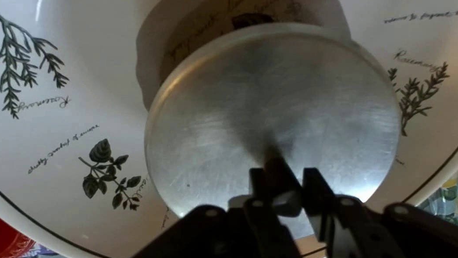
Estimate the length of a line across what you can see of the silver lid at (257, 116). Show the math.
Actual size ≈ 12.7 cm
Edge pixels: (146, 126), (397, 105)
Size in pixels = √((397 - 146)² + (126 - 105)²) = 252 px
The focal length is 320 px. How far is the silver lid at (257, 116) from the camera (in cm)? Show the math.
Depth = focal length · actual size / size in pixels = 320 · 12.7 / 252 = 16.1 cm
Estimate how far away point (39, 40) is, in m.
0.181
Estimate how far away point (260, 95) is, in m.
0.153
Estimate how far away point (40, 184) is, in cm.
21.0
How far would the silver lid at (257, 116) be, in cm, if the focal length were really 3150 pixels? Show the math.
Depth = focal length · actual size / size in pixels = 3150 · 12.7 / 252 = 158.8 cm
